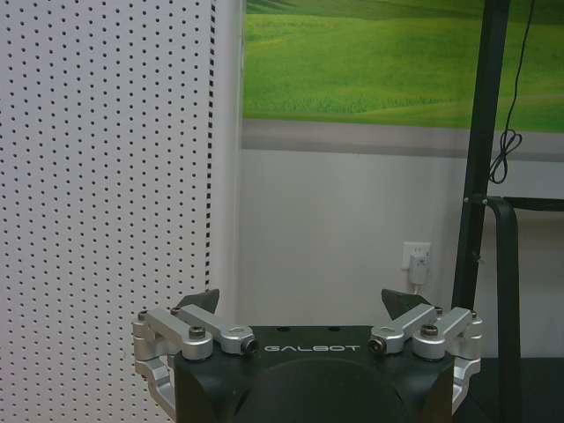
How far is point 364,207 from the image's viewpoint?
1.035 m

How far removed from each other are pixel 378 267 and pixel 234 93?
0.734 m

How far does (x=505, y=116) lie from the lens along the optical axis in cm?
101.6

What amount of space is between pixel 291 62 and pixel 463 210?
0.621 metres

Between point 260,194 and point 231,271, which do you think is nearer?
point 231,271

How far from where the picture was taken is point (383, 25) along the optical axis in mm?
970

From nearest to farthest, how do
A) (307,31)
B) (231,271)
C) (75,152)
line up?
1. (75,152)
2. (231,271)
3. (307,31)

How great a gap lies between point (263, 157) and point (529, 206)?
2.178 feet

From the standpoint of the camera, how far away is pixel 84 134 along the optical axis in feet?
1.520

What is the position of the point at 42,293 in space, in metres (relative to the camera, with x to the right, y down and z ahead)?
(-0.338, 0.107, 0.486)

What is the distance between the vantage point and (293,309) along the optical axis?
106.5 centimetres

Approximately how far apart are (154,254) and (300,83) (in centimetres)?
69.2

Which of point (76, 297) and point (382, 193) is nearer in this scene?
point (76, 297)

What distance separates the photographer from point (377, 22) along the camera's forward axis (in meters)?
0.969

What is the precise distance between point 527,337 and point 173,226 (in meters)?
1.191

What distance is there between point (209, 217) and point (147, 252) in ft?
0.323

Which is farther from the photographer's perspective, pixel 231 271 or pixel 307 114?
pixel 307 114

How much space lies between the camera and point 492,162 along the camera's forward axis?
3.366 ft

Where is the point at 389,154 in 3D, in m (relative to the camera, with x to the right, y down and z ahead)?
(0.309, -0.181, 1.017)

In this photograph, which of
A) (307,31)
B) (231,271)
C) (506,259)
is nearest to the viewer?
(231,271)

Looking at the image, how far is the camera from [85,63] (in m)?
0.453

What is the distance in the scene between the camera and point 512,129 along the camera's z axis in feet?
3.342

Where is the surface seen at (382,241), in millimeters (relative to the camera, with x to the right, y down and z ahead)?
(300, 76, 1050)
